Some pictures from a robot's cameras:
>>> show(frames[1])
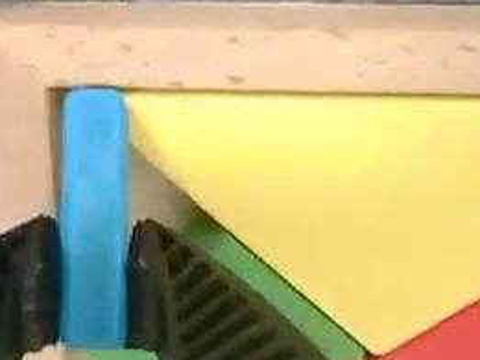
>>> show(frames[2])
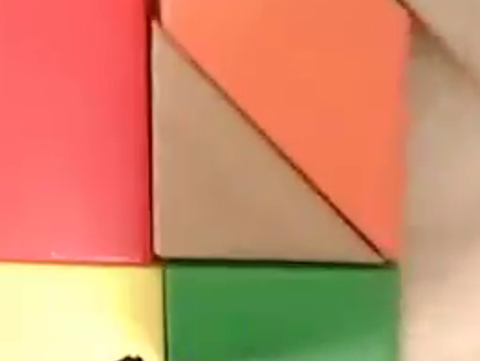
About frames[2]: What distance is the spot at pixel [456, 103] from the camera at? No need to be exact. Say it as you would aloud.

one hundred twenty-five millimetres

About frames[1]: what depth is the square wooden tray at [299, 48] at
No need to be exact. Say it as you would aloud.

one hundred sixteen millimetres

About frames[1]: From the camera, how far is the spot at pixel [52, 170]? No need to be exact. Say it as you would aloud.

one hundred twenty-seven millimetres

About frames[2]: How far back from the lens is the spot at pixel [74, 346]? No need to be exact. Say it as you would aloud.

one hundred twenty-nine millimetres

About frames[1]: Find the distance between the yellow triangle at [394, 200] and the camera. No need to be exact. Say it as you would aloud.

one hundred thirty-two millimetres

